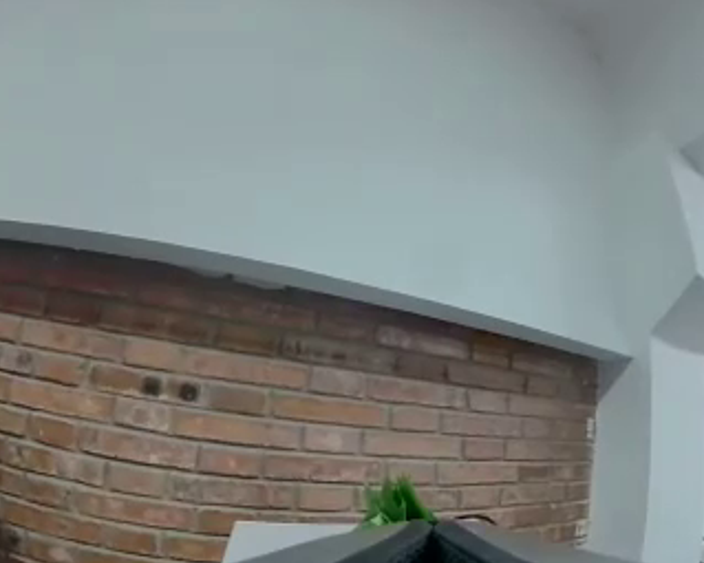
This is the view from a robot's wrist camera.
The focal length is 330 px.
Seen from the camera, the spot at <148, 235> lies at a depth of 54.3 cm.
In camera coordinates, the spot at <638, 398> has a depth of 64.7 cm.
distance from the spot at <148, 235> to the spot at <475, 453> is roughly 78.1 cm
